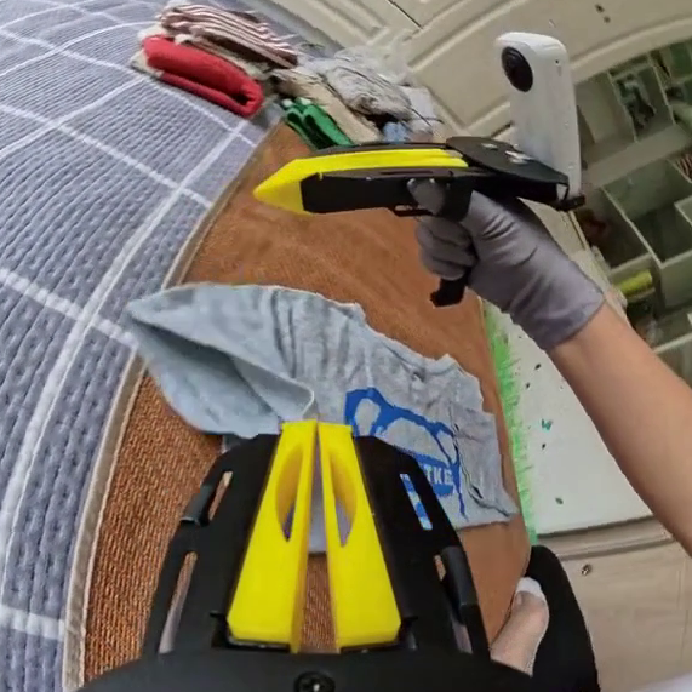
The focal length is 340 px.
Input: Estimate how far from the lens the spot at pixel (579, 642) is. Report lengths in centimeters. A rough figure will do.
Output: It's roughly 61 cm from the lens.
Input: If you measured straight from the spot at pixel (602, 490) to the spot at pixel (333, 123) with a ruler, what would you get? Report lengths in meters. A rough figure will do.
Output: Straight line: 2.65 m.
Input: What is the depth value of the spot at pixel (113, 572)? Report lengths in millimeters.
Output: Looks like 217 mm.
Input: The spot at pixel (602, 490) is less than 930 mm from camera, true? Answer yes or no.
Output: No.
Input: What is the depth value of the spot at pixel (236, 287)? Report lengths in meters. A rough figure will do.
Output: Close to 0.49 m.
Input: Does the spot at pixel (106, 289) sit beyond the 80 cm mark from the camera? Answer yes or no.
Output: No.
